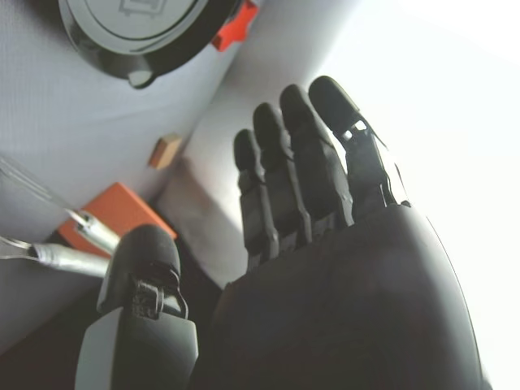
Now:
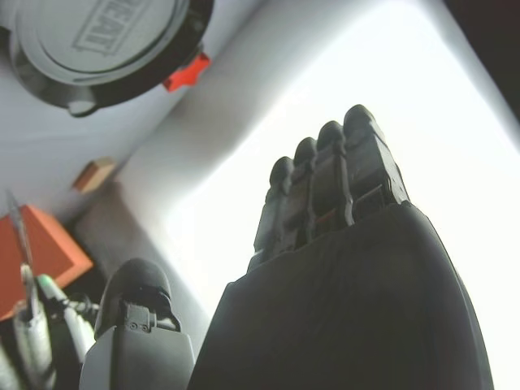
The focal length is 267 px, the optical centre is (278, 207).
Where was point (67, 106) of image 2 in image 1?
[128, 77]
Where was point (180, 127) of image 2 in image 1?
[236, 91]
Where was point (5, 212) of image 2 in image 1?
[96, 192]
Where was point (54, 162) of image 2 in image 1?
[128, 140]
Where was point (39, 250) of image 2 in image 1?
[129, 224]
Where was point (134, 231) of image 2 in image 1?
[207, 202]
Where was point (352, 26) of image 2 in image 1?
out of view
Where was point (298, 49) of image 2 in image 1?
out of view
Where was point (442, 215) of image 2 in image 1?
out of view
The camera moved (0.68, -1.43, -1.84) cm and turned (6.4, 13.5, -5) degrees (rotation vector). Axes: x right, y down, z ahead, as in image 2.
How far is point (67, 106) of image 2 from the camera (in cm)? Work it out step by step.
Same point in image 1: (128, 77)
Lens distortion: small
Corrected for the turn = (128, 77) rotated by (-6.4, -13.5, 5) degrees = (56, 77)
Shift in y = 77 - 106 = -29 px
Pixels from centre = 77 - 207 = -130 px
Depth = (focal length * move down - pixels from centre * move ahead) / shift = (267 * (-1.43) - (-130) * (-1.84)) / (-29) = (-381.81 - 239.2) / (-29) = -621.01 / (-29) = 21.4 cm
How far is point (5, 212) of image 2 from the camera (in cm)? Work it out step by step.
Same point in image 1: (96, 192)
Lens distortion: too large to triangulate
Depth ~ 32.1 cm
